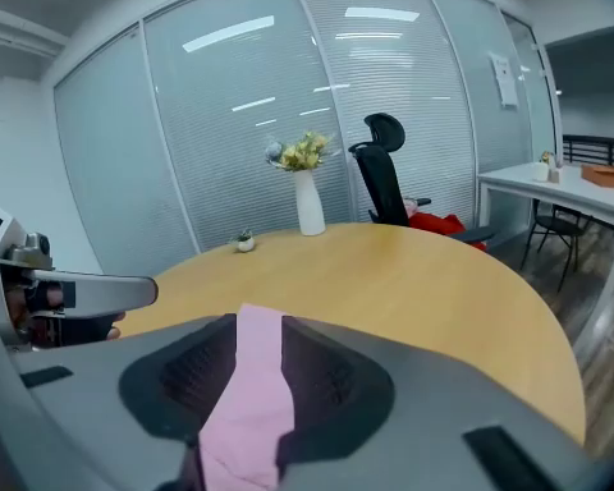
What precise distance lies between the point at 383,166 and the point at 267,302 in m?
0.629

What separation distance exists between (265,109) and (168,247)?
44.55 inches

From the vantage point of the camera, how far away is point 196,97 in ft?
2.655

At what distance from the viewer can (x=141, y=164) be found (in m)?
0.884

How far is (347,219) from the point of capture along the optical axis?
1257mm

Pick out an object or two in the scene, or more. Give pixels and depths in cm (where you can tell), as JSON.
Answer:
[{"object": "black office chair", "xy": [383, 180], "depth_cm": 76.3}, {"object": "small potted plant", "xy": [244, 241], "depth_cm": 63.9}, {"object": "pink cloth", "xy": [247, 416]}]

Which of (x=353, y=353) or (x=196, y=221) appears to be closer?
(x=353, y=353)

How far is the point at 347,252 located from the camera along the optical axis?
0.546 m

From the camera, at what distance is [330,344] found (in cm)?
8.4

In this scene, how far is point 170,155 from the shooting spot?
2.992ft

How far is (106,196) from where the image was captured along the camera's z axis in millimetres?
898

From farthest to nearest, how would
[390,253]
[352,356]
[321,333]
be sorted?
[390,253]
[321,333]
[352,356]

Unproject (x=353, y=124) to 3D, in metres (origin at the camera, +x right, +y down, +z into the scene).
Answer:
(0.306, -0.701, 1.030)

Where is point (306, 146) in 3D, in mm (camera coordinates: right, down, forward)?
(7, -306, 557)

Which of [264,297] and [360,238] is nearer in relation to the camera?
[264,297]

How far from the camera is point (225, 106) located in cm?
86.9

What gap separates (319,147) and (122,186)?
1.346 m

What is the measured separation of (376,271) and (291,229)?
1.478 feet
